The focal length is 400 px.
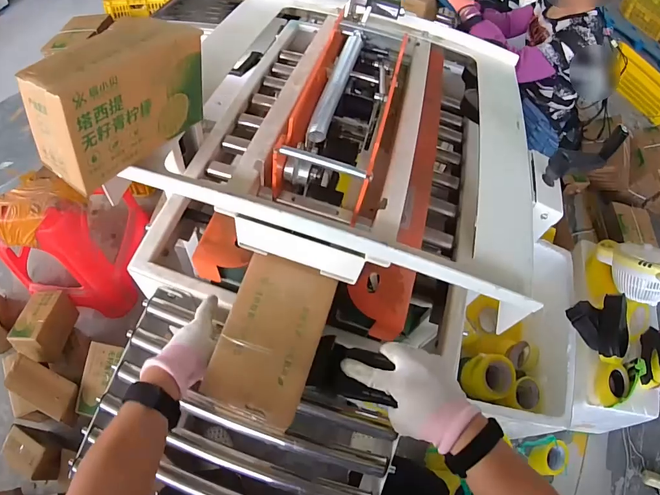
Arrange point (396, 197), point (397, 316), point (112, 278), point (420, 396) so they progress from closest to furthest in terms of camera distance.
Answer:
point (420, 396) → point (396, 197) → point (397, 316) → point (112, 278)

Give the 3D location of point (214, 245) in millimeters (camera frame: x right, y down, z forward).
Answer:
(-158, -3, 527)

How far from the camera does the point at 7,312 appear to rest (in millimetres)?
921

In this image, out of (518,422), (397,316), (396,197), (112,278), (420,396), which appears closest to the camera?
(420,396)

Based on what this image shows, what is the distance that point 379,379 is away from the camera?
402 millimetres

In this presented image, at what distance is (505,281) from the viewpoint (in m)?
0.41

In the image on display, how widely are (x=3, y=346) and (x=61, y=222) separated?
0.56 meters

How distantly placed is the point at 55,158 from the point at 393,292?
1.425 feet

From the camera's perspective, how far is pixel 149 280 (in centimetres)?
56.0

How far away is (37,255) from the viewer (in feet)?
3.38

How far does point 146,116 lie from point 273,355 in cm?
28.2

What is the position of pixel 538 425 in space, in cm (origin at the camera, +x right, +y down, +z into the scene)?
(50.8, 40.7, 77.4)

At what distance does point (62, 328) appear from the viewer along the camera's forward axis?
849 mm

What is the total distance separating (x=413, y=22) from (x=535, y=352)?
0.91 m

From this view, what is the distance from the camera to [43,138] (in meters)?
0.32

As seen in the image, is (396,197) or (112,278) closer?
(396,197)

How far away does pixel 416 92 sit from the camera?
0.55 metres

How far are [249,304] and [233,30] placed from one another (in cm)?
48.8

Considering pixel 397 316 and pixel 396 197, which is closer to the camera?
pixel 396 197

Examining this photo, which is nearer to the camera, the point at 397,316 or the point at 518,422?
the point at 397,316

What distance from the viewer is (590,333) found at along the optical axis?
87.0 cm

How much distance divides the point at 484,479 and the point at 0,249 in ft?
3.75

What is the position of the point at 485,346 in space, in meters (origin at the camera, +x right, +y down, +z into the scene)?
(0.463, 0.282, 1.076)
